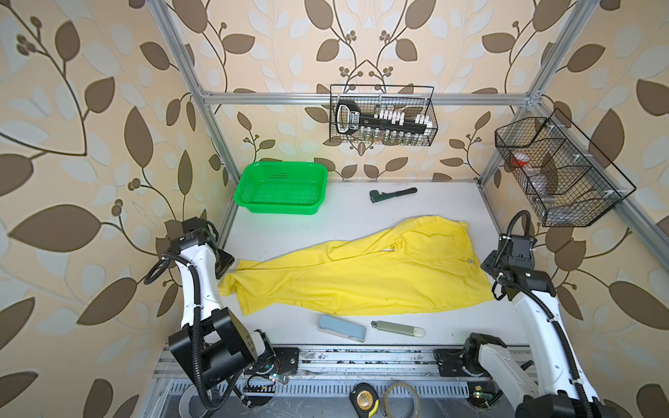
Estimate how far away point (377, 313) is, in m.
0.84
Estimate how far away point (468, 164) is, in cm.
119.2
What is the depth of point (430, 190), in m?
1.20
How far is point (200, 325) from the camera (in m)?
0.41
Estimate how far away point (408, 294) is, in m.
0.87
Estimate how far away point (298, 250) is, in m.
0.98
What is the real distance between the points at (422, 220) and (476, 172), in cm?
44.4
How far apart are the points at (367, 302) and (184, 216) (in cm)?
68.6
